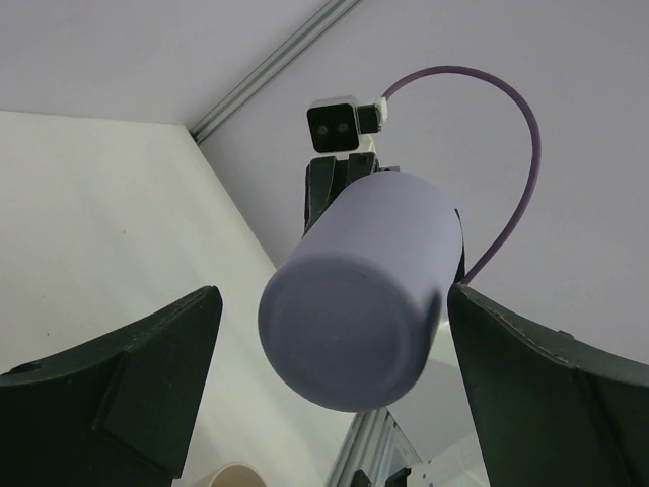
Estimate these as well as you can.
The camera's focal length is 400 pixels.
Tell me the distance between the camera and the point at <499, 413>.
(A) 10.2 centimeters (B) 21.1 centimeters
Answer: (A) 10.2 centimeters
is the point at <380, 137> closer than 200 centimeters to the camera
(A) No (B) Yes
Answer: (B) Yes
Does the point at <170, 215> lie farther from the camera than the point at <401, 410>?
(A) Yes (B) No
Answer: (B) No
